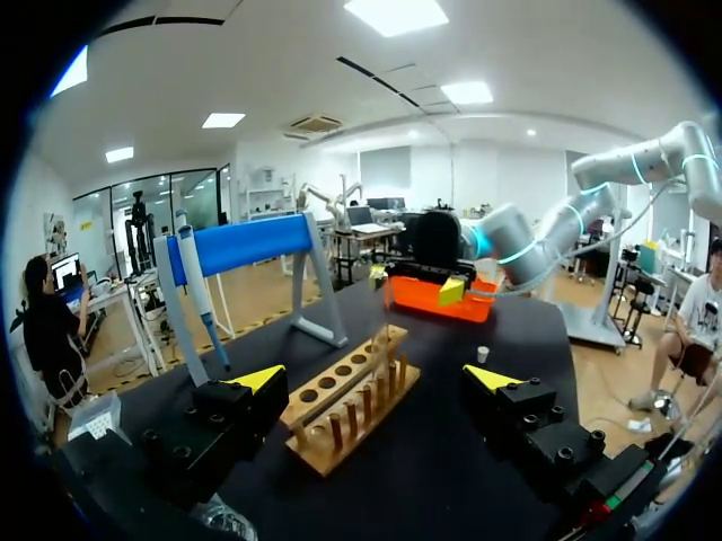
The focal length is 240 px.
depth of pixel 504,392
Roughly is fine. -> Roughly 7 cm
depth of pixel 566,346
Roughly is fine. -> Roughly 41 cm
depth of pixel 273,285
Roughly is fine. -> Roughly 310 cm
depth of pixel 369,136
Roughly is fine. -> Roughly 443 cm
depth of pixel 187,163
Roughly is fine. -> Roughly 372 cm
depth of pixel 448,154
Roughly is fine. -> Roughly 473 cm
